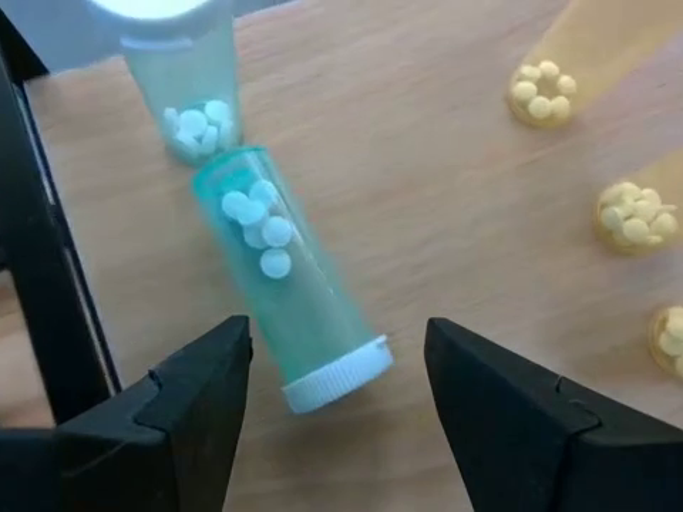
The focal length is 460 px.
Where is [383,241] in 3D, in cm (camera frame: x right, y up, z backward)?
(1.1, 0.4, -13.0)

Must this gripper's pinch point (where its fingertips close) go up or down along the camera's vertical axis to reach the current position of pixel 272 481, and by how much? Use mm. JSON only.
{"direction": "down", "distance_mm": 36}

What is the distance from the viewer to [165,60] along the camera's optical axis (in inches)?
3.20

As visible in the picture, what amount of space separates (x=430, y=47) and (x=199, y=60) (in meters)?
0.086

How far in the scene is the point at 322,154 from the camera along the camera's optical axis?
0.133 metres

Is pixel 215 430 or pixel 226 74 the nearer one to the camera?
pixel 215 430

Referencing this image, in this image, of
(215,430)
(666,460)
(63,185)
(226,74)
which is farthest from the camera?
(63,185)

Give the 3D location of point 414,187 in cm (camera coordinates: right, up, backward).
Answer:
(2.1, 2.0, -13.5)

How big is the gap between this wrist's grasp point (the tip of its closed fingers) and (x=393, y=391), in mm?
23

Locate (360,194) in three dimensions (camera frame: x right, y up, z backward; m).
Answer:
(0.005, 0.018, -0.132)

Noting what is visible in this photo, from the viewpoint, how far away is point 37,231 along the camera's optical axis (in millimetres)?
87

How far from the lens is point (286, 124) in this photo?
13.4cm

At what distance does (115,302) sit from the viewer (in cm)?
11.6

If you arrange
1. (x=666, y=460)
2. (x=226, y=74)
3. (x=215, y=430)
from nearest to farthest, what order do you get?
1. (x=666, y=460)
2. (x=215, y=430)
3. (x=226, y=74)

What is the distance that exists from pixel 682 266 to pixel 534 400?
10.2 cm

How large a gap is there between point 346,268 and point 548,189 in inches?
2.58

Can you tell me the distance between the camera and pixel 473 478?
0.087 m

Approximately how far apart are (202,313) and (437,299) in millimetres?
64

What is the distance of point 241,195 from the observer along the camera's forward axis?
0.109 meters

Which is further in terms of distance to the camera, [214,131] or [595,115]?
[595,115]

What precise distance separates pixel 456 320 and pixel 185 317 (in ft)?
0.238

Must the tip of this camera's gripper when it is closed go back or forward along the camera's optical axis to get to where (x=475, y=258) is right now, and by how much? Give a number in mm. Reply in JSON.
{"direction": "forward", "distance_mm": 23}

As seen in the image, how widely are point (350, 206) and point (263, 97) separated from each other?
42mm

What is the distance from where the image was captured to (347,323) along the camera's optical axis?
0.108 metres

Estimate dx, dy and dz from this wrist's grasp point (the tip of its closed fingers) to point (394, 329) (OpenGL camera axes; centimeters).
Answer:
(1.3, 0.0, -1.6)

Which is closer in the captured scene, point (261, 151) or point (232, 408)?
point (232, 408)

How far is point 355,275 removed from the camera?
127mm
